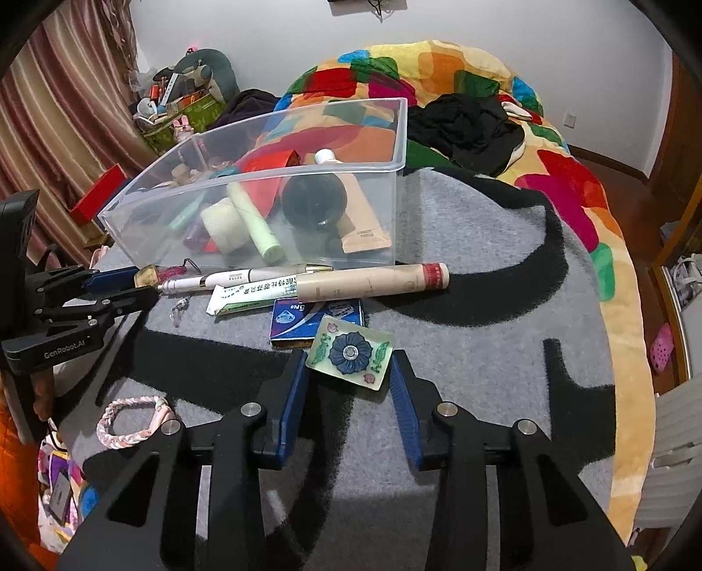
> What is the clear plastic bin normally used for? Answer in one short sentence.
It is used for storing and organising small items.
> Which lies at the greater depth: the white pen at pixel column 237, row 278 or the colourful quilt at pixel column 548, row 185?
The colourful quilt
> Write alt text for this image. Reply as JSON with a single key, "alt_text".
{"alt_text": "Gripper jaws at a small flower-patterned card on a bed, with assorted small items and a clear plastic bin behind it."}
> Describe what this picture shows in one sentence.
Black gripper jaws with blue inner pads are at a small card with a blue flower on it, on a grey and black blanket with tubes, a blue box, a braided band and a clear plastic bin of small items nearby.
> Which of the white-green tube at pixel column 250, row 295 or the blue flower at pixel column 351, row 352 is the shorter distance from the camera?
The blue flower
